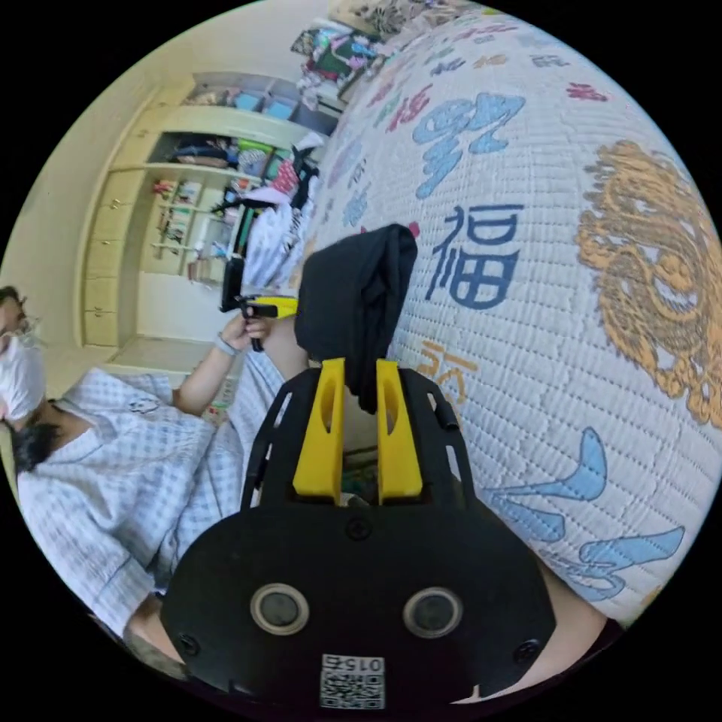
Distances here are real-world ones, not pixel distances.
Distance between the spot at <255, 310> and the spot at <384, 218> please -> About 0.291 metres apart.
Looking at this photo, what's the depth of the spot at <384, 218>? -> Roughly 0.209 metres.
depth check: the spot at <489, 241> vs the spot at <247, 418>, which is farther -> Probably the spot at <247, 418>.
